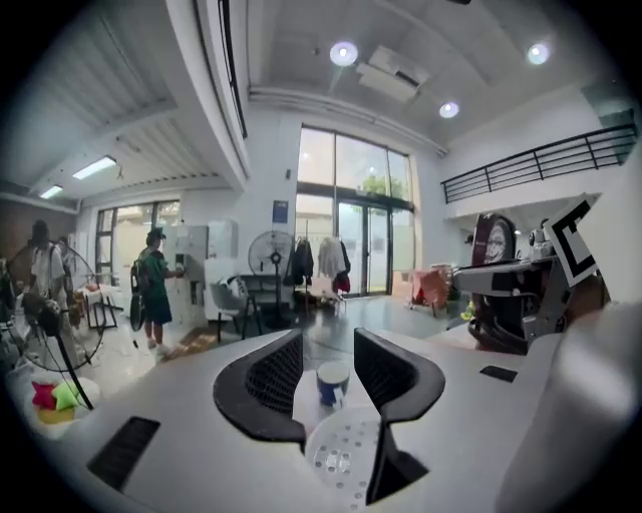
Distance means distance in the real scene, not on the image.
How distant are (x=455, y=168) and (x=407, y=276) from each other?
3926 millimetres

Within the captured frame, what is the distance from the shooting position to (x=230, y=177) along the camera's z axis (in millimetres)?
2099

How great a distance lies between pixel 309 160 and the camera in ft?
10.484

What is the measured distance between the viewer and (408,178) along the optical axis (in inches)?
162.76

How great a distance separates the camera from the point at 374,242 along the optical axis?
3.746 meters

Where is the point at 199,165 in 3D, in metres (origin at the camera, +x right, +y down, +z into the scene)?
(-2.194, -1.557, 1.942)

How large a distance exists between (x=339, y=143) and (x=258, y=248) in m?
3.319

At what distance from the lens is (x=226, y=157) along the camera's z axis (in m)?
1.580

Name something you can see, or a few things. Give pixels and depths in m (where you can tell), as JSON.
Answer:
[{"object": "tray", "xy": [340, 456]}, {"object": "cup", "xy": [332, 384], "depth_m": 0.254}, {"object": "fan", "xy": [270, 251]}]

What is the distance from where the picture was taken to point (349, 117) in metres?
3.164

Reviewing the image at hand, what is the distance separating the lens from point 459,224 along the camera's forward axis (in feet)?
14.203

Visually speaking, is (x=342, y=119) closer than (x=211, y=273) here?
No

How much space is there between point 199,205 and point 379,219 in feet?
13.430

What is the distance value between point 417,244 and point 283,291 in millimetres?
3804

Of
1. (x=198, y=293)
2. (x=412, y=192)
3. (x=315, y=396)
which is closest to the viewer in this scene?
(x=315, y=396)

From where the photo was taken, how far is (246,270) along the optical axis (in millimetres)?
2638

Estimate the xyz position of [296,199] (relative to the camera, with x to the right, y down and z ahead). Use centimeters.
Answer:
(-60.2, -113.1, 293.8)

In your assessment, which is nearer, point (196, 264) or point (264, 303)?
point (196, 264)
